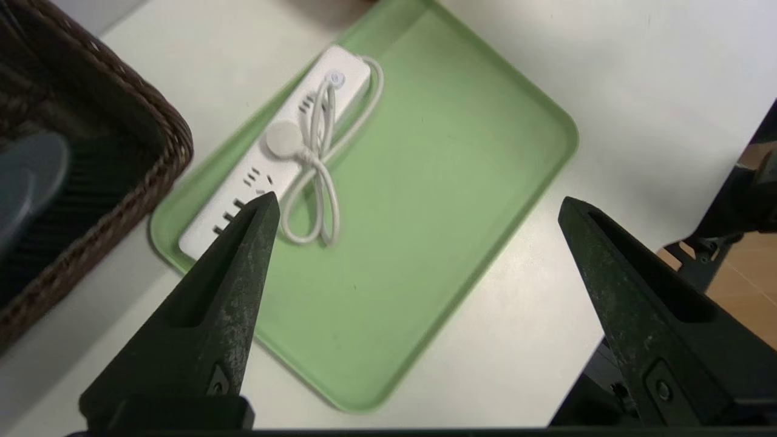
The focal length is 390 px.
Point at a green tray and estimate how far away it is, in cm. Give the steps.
Position in the image: (446, 169)
Edge pixels: (265, 346), (492, 51)
Span in pixels = sqrt((492 - 265)**2 + (346 - 51)**2) = 372 px
Real span ~ 38.9 cm
Distance from the camera = focal length * real span / span in pixels = 390 * 38.9 / 372 = 40.8 cm
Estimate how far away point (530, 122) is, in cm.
43.1
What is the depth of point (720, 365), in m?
0.067
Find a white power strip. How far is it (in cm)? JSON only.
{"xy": [263, 173], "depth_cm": 34.4}
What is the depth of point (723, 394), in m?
0.063
